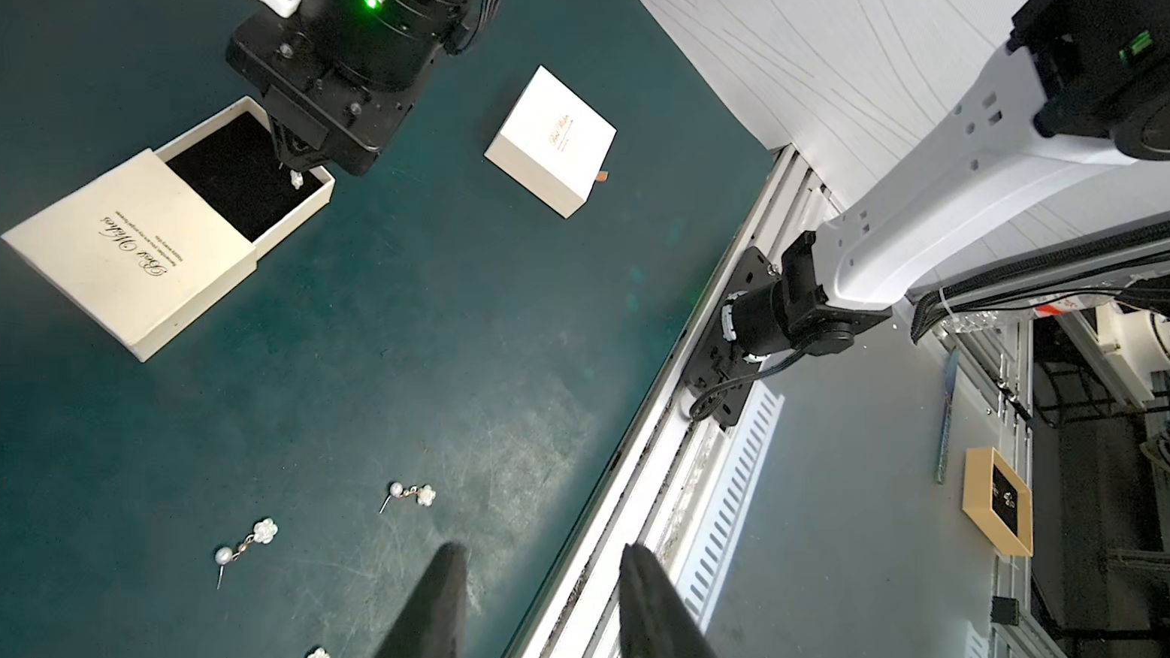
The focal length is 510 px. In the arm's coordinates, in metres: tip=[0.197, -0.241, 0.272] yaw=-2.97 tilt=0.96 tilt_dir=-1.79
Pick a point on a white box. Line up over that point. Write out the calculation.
White box: pixel (551, 144)
Going straight down, the gripper lands at: (344, 532)
Offset right in the image ≈ 0.122 m
Offset up in the image ≈ 0.280 m
Image right, in the arm's axes = (cos(yaw), sin(yaw)) = (cos(-2.97), sin(-2.97)) = (-0.985, -0.171)
Image up, in the arm's axes = (-sin(yaw), cos(yaw)) = (0.171, -0.985)
Move = offset right × image right + offset up × image up = 0.122 × (-0.985, -0.171) + 0.280 × (0.171, -0.985) = (-0.072, -0.297) m
Target = tip + move = (0.197, -0.241) + (-0.072, -0.297) = (0.125, -0.538) m
Length of the move = √((-0.072)² + (-0.297)²) = 0.306 m
Lined up before moving (within 0.02 m)? 0.306 ≥ 0.02, so no
